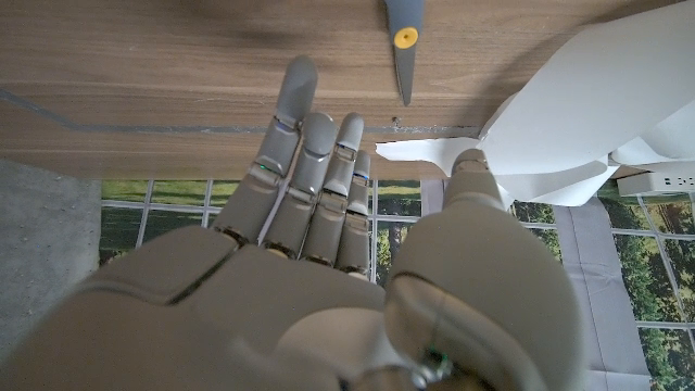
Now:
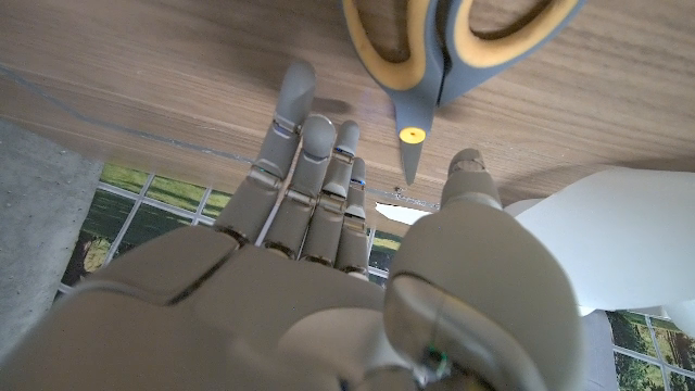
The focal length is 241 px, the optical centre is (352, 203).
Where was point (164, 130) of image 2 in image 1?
[161, 117]
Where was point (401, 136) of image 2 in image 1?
[395, 42]
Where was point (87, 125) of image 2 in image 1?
[81, 135]
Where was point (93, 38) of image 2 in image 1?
[83, 17]
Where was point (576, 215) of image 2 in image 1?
[563, 80]
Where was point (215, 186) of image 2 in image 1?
[216, 175]
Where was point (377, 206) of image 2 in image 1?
[377, 148]
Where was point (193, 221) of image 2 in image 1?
[204, 214]
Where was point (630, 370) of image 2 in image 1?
[629, 246]
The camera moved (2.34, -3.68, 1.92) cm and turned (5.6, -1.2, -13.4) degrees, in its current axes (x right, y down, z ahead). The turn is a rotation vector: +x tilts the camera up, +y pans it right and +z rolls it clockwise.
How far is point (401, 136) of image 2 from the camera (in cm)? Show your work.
Same point in image 1: (395, 42)
Lens distortion: small, but non-square pixels can throw off triangulation
Depth ≈ 16.1 cm
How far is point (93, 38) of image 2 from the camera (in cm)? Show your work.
Same point in image 1: (83, 17)
Lens distortion: small, but non-square pixels can throw off triangulation
Depth ≈ 16.1 cm
